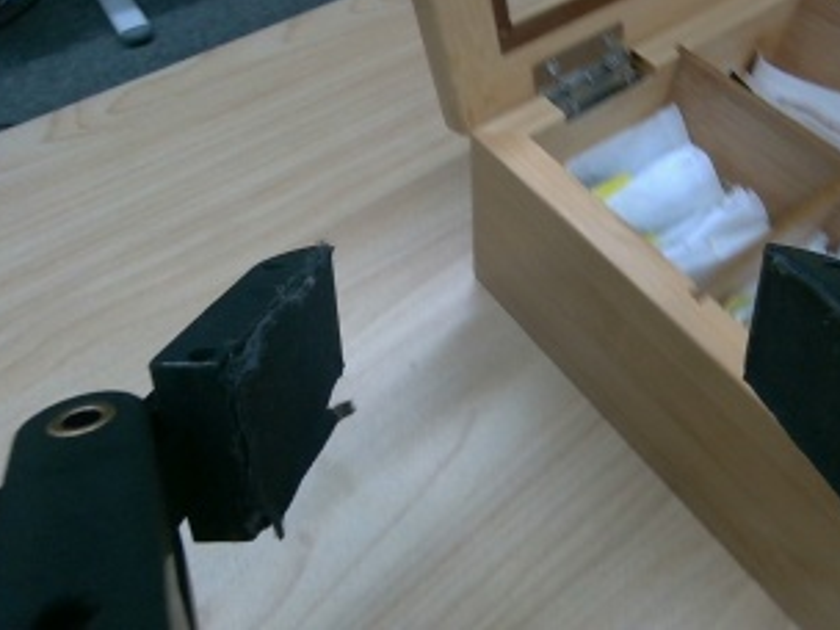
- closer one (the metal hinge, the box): the box
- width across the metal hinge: 19 mm
